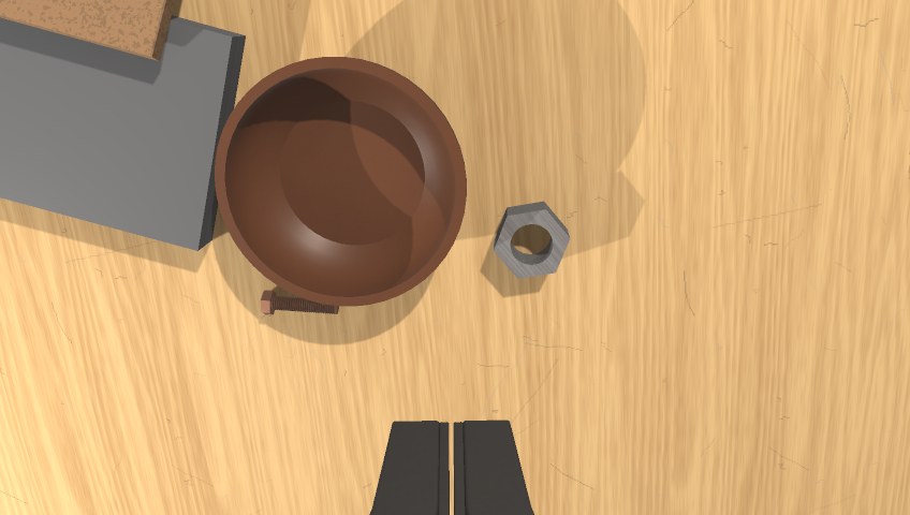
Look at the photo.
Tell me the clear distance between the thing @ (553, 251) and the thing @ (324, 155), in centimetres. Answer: 1.9 centimeters.
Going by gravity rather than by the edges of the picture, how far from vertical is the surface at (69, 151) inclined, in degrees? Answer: 90°.
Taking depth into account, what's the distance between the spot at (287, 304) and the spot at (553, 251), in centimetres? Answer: 11.1 centimeters.
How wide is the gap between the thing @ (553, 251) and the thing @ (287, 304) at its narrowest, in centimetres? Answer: 6.9 centimeters.
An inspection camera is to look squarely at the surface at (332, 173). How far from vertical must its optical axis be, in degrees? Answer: 0°.
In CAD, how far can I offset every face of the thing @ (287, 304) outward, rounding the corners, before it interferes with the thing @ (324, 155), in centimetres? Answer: 1.6 centimeters.
